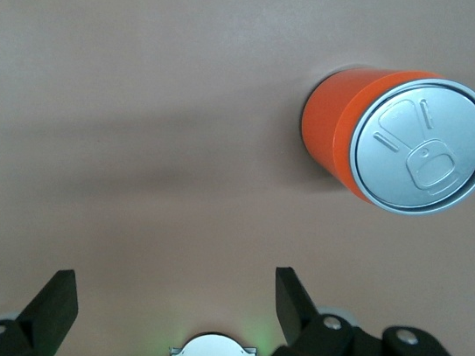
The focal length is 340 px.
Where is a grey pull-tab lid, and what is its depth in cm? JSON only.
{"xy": [413, 144], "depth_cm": 39.1}
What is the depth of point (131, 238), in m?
0.669
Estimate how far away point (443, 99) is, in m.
0.378
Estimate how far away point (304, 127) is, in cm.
56.4
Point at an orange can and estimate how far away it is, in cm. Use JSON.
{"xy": [392, 131], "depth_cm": 39.0}
